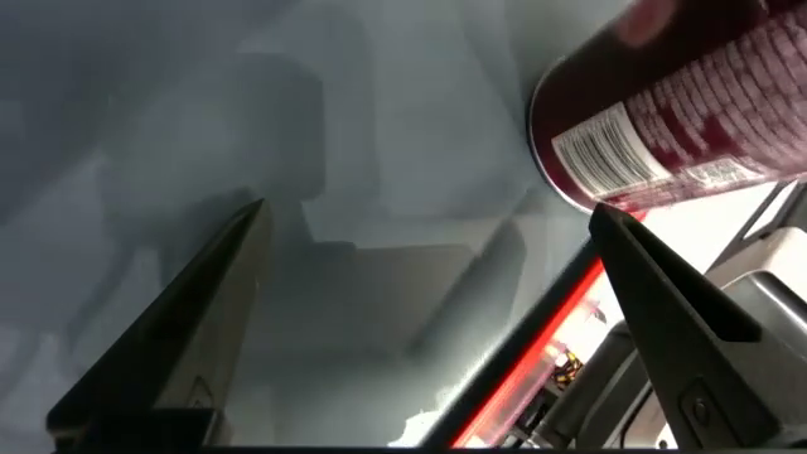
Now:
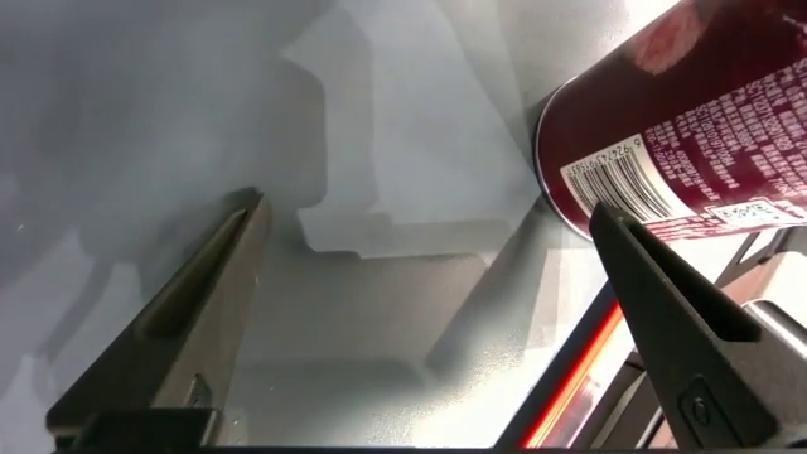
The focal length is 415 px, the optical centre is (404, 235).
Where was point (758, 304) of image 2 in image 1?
[757, 276]
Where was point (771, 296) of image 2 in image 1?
[771, 268]
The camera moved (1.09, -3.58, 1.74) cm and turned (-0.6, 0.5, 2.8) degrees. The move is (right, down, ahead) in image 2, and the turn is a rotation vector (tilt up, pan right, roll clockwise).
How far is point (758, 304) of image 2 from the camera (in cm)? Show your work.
Match in image 1: (757, 276)
Lens distortion: small
Without the rotation = (757, 276) rotated by (0.6, -0.5, -2.8) degrees = (752, 254)
Shift in y = 254 - 304 = -50 px
Pixels from centre = 254 - 235 = 19 px
Depth = (focal length · move down - pixels from centre · move ahead) / shift = (415 · (-3.58) - 19 · 1.74) / (-50) = (-1485.7 - 33.06) / (-50) = -1518.76 / (-50) = 30.4 cm
